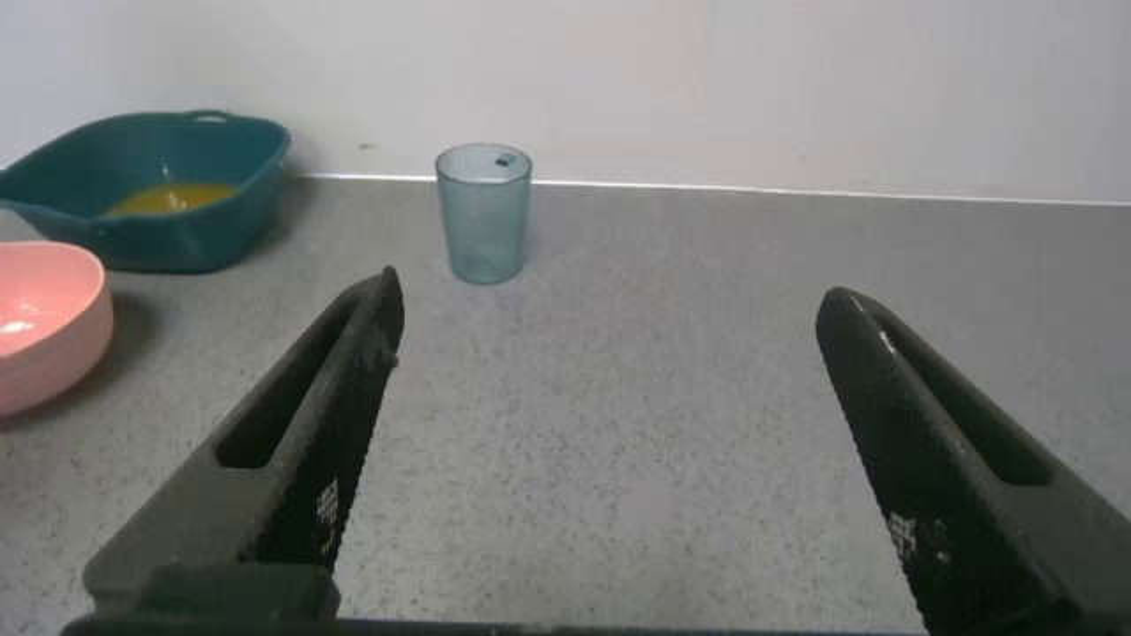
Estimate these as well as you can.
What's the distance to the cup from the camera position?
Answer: 49cm
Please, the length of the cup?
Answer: 13cm
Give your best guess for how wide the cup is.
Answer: 7cm
